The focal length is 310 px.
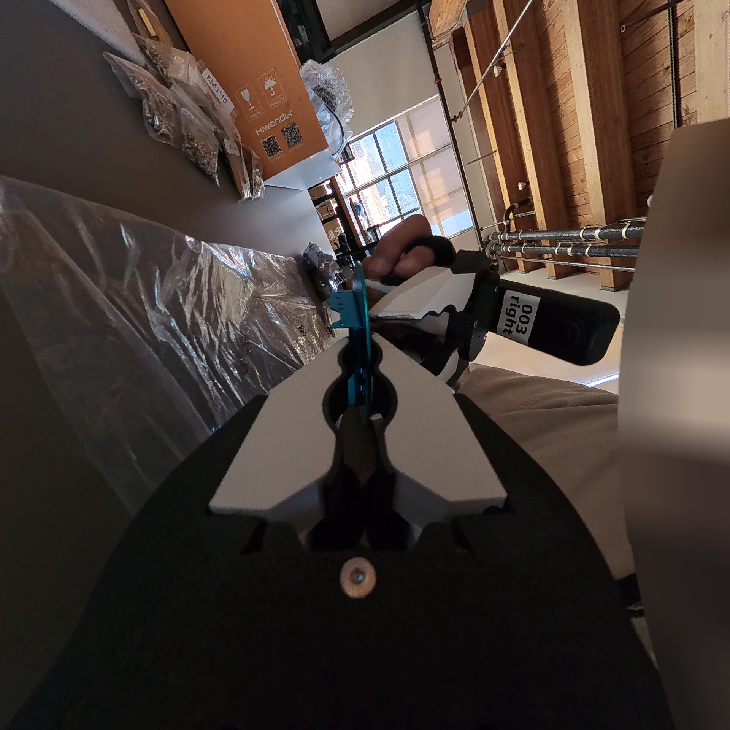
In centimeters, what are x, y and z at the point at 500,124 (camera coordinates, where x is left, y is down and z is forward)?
(-208.0, -367.9, 468.6)

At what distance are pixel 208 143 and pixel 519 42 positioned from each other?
17.664 feet

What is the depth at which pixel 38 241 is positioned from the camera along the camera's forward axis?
8.8 centimetres

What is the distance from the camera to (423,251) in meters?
0.203

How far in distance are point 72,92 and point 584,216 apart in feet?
16.955

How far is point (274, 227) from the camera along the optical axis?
340 millimetres

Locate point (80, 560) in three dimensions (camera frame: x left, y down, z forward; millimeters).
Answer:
(73, 51, 79)

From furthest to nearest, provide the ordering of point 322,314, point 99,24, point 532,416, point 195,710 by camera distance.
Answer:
point 322,314 > point 532,416 > point 99,24 > point 195,710

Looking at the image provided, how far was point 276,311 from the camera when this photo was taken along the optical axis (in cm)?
26.3

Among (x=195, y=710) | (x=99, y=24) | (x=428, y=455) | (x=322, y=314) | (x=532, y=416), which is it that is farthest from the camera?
(x=322, y=314)

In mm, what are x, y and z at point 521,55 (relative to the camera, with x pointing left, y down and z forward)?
(-1882, -3721, 3684)

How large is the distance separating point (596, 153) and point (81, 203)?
4266 mm

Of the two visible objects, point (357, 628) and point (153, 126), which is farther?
point (153, 126)

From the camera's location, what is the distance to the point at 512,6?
138.66 inches

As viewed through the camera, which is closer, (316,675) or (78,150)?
(316,675)

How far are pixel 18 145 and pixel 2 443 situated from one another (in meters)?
0.100

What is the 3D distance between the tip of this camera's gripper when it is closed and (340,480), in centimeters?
9.0

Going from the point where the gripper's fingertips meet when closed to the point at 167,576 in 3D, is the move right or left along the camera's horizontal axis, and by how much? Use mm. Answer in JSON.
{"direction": "left", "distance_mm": 34}

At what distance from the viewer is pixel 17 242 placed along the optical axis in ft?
0.276

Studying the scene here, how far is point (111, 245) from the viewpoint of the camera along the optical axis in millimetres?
109

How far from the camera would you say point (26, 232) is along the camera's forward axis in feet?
0.283

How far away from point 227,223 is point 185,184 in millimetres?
39

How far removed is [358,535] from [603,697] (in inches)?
8.71

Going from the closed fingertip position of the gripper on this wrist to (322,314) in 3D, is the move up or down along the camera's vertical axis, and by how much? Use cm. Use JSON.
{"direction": "up", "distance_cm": 5.2}

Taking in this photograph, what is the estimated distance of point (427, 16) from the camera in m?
4.864

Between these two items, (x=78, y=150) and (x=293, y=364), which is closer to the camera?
(x=78, y=150)

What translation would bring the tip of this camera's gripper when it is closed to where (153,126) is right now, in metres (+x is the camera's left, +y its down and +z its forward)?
(0.125, -0.126, 0.028)
